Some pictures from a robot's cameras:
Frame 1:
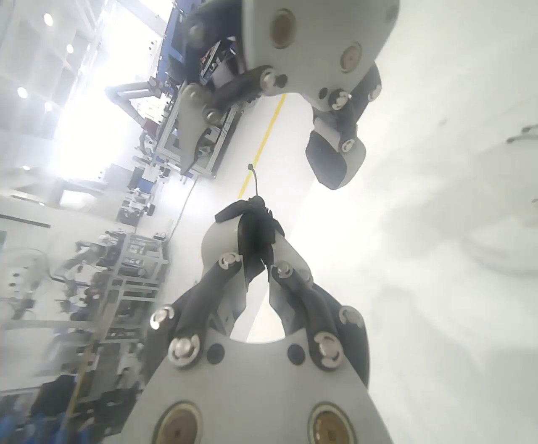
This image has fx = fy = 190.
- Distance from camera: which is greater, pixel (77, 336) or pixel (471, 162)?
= pixel (77, 336)
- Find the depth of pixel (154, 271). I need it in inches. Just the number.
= 138.3
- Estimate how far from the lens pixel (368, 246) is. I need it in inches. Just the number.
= 11.0
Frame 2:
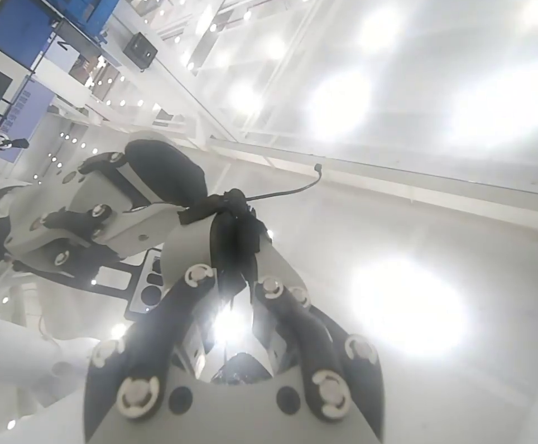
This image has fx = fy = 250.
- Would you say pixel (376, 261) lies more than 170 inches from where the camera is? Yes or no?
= no
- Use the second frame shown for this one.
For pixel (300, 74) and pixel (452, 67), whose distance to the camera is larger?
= pixel (300, 74)
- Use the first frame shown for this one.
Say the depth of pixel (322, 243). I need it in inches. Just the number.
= 13.5
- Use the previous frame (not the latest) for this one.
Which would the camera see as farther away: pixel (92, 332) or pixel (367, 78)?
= pixel (92, 332)
